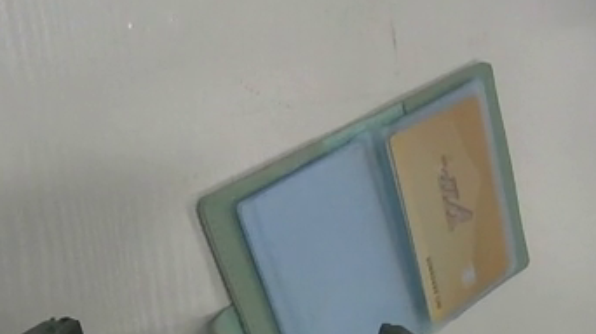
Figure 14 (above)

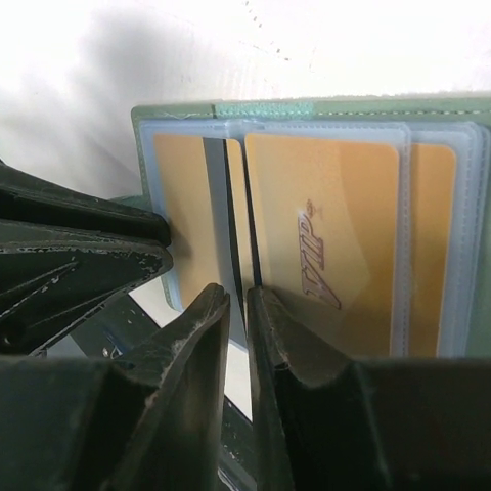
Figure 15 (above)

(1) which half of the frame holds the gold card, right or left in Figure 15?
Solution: Right.
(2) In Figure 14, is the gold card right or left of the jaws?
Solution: Right.
